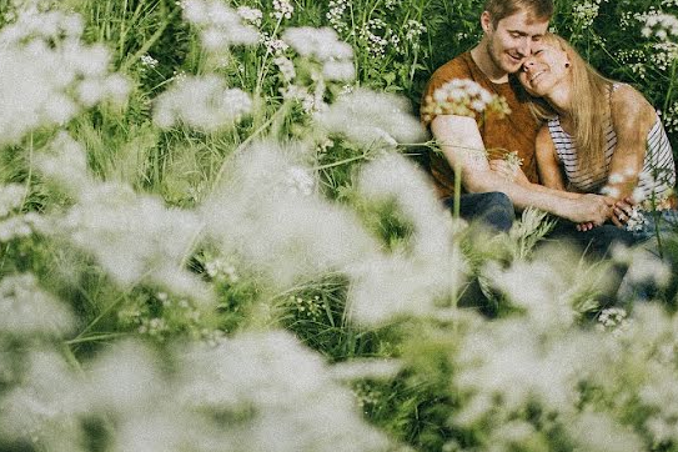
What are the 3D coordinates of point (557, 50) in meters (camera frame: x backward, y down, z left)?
(-3.92, -0.88, -1.09)

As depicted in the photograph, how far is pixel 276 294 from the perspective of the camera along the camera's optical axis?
9.73 feet

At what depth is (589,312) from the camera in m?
3.49

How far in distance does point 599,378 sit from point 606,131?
6.61 ft

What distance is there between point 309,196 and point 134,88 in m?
0.98

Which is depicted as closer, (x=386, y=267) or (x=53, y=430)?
(x=53, y=430)

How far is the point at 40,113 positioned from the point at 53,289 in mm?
596

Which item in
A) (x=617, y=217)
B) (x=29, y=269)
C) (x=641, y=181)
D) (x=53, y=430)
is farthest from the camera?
(x=617, y=217)

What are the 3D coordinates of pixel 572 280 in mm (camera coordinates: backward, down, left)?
(-3344, 228, -985)

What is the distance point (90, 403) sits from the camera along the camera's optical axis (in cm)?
201

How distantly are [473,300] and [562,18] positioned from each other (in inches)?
84.8

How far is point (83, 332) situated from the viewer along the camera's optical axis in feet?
7.87

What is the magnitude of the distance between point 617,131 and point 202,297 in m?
2.41

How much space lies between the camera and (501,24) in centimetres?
384

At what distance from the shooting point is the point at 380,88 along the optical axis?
4.05 m

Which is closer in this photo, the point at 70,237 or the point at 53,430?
the point at 53,430

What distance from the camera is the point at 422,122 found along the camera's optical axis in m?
3.94

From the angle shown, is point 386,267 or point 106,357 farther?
point 386,267

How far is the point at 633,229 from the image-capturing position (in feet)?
11.6

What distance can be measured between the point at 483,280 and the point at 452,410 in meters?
0.57

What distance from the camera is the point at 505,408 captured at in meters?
2.13

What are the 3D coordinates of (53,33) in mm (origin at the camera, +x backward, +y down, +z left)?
(-2756, -704, 1043)

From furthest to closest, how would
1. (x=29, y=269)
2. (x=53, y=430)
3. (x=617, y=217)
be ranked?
1. (x=617, y=217)
2. (x=29, y=269)
3. (x=53, y=430)
